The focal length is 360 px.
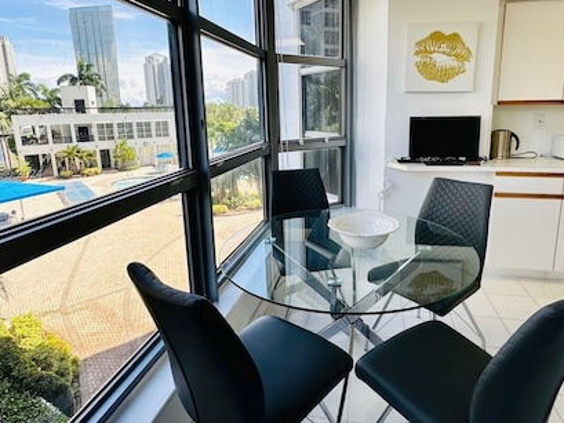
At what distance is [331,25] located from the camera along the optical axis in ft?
10.1

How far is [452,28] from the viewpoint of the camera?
8.45 ft

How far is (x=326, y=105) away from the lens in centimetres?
323

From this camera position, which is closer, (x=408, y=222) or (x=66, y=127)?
(x=66, y=127)

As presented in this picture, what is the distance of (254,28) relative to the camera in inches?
98.1

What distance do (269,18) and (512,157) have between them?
2.30 m

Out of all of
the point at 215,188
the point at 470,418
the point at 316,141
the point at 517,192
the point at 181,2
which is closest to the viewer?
the point at 470,418

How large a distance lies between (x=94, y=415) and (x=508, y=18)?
136 inches

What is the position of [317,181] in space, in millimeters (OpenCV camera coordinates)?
(268, -231, 2541)

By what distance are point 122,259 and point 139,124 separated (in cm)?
52

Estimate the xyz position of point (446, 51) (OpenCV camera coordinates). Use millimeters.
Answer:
(1305, -1273, 2637)

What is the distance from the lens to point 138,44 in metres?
1.38

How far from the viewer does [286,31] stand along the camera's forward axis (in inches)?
109

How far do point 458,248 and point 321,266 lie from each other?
0.74 m

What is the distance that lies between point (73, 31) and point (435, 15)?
2.58 m

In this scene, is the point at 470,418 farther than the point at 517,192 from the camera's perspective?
No

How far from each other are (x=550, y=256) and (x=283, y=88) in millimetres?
2470

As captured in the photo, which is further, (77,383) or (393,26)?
(393,26)

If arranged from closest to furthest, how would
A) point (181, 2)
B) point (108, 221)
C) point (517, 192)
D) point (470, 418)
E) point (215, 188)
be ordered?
point (470, 418), point (108, 221), point (181, 2), point (215, 188), point (517, 192)

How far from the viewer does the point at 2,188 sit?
939 mm

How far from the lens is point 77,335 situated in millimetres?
1248

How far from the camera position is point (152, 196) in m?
1.43

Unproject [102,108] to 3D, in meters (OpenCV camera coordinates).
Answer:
(-0.61, -0.36, 1.26)
